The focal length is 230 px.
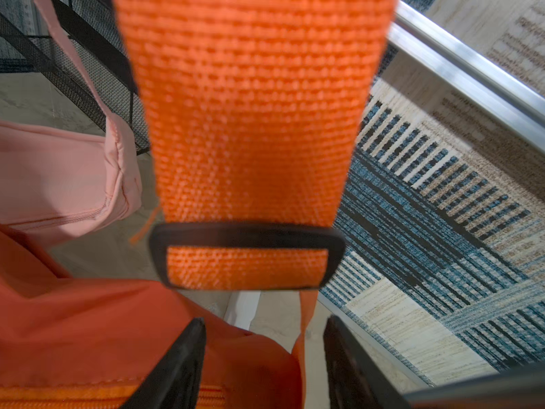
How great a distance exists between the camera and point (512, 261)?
0.332 meters

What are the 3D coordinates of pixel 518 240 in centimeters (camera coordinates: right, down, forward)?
(33.0, 4.5, 31.9)

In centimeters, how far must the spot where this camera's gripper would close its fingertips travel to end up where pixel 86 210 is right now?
19.8

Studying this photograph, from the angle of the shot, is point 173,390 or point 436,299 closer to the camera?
point 173,390

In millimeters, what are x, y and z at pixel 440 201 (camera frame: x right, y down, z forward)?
(242, -4, 339)

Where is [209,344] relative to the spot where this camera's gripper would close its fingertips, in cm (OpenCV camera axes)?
(-3.6, 2.8, 4.1)

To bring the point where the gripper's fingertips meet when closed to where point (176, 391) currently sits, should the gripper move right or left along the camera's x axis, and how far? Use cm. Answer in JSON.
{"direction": "left", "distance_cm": 2.6}

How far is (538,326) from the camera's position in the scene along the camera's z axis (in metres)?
0.352

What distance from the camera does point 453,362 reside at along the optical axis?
1.427 feet

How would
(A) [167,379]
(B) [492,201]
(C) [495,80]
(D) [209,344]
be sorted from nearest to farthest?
(A) [167,379]
(D) [209,344]
(C) [495,80]
(B) [492,201]

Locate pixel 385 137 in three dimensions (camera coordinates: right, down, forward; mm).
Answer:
(161, -89, 332)

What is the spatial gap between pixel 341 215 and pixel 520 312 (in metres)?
0.287

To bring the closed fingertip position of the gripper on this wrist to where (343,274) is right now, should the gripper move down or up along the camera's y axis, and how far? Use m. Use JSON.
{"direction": "down", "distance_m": 0.079}

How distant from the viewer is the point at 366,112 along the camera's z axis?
330 millimetres

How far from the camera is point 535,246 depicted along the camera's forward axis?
313 mm

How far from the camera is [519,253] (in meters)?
0.325

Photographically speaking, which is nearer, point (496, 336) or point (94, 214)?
point (94, 214)

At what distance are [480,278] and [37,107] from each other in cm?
81.6

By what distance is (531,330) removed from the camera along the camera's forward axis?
35.8 centimetres

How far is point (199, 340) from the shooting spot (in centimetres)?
8.7

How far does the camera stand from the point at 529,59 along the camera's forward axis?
0.792 feet

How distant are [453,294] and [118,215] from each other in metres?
0.487

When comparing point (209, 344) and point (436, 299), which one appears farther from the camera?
point (436, 299)

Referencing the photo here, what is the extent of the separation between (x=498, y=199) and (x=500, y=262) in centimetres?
9.6

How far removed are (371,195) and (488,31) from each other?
214 mm

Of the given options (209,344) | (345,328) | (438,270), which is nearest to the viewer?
(345,328)

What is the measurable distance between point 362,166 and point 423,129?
8.9cm
